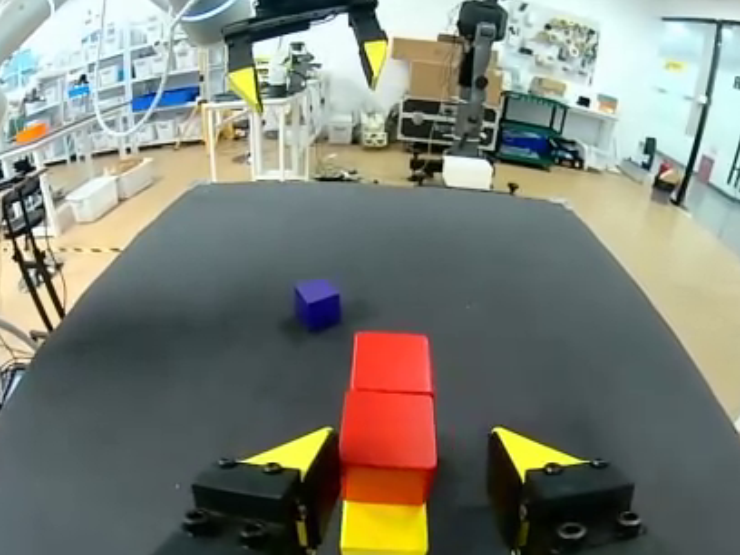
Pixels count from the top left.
What's the camera's distance to pixel (369, 146)? Give it in meters.
Answer:
The z-distance from the camera to pixel (369, 146) is 3.75m.
How far back from the lens is pixel (144, 209)? Give it in meters.
Answer:
Measured from the camera, pixel (144, 209) is 2.43m away.
At what distance from the camera does pixel (156, 421) appear? Give it in meters.
Answer:
In camera coordinates, pixel (156, 421) has a depth of 0.24m.
Next, the distance between pixel (238, 124) and pixel (546, 146). Give it in meters.
Answer:
Pixel (238, 124) and pixel (546, 146) sit about 3.22m from each other.
how much deeper in the frame is pixel (546, 146) than pixel (379, 419)
Give it in meters.
Answer:
Depth-wise, pixel (546, 146) exceeds pixel (379, 419) by 3.36m.
At what distance from the camera does pixel (671, 73) appear? Give it in meters.
Answer:
The camera's distance to pixel (671, 73) comes out to 2.95m.
Report the depth value at pixel (238, 124). Give it in meters.
Answer:
The range from the camera to pixel (238, 124) is 3.69m.
